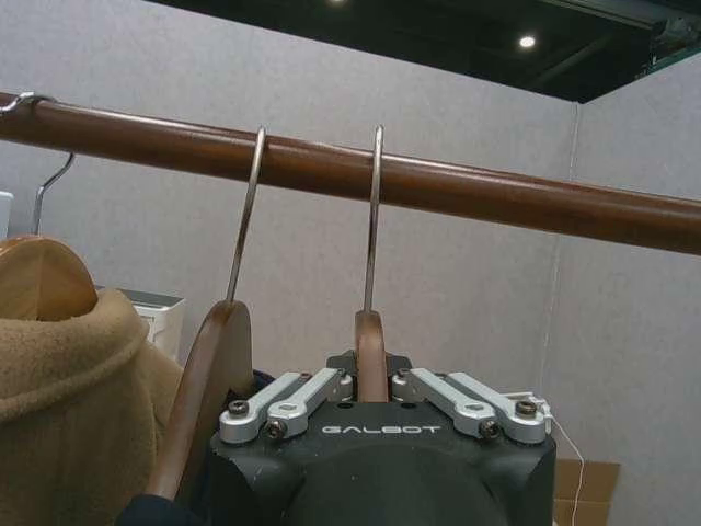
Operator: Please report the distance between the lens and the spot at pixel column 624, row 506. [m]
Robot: about 1.441 meters
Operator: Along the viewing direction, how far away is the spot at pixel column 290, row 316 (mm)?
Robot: about 1874 millimeters
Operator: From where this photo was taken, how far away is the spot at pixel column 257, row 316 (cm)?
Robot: about 185.1 centimeters
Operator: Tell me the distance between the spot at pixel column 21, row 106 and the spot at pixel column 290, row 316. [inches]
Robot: about 66.3 inches
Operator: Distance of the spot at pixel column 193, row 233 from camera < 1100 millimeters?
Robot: nope
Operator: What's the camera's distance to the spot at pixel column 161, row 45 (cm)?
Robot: about 173.4 centimeters
